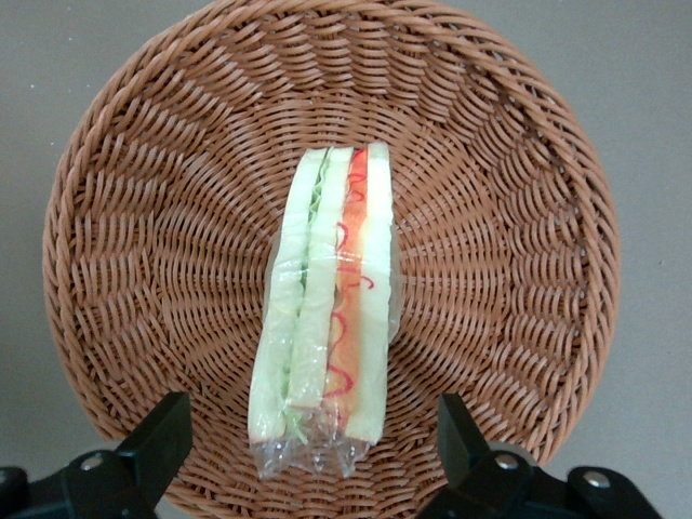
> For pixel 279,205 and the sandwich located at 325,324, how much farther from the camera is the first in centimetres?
8.7 centimetres
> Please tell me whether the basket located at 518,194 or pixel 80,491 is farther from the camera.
the basket located at 518,194
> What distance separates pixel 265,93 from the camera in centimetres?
23.9 centimetres
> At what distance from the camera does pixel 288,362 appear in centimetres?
15.3 centimetres
